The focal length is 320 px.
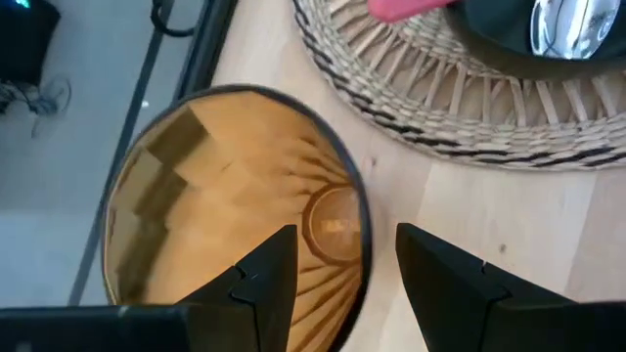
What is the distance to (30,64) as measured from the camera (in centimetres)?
185.1

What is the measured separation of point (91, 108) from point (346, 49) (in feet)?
6.267

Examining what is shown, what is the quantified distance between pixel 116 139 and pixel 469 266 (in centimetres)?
186.1

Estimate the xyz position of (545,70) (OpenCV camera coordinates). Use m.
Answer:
(0.118, -0.056, 0.160)

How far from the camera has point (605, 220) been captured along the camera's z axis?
0.185 meters

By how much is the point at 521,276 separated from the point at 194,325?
0.218 meters

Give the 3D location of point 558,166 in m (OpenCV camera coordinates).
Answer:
(0.149, -0.008, 0.192)

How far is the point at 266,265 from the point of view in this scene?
0.074 metres

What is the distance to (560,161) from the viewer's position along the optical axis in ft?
0.631

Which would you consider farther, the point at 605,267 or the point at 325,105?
the point at 325,105

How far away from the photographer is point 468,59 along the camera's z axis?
0.218m

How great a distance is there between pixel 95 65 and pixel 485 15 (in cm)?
206.5

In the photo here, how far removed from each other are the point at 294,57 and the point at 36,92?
230.4cm

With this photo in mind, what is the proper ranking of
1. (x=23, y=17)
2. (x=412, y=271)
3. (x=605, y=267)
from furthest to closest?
1. (x=23, y=17)
2. (x=605, y=267)
3. (x=412, y=271)

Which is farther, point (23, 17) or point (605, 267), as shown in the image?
point (23, 17)

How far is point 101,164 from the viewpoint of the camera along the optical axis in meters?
1.612

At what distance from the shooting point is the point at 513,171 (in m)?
0.203

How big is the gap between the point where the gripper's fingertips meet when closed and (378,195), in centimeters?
12.7

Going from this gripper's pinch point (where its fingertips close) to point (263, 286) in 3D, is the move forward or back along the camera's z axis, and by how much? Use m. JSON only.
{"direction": "back", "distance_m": 0.045}

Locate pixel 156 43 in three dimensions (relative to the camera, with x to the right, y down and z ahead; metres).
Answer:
(-0.797, -0.686, 1.580)

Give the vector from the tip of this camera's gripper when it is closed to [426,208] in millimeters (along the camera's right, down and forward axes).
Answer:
(67, 1, 109)

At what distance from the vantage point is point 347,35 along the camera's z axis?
25.1cm

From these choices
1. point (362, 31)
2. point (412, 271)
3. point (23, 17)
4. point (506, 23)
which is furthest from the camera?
point (23, 17)

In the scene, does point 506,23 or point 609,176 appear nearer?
point 609,176

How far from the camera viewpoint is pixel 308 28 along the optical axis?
263 mm

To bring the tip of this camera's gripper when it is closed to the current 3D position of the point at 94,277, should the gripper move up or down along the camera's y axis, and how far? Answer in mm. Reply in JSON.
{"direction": "down", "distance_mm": 457}

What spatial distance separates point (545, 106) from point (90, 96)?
6.777ft
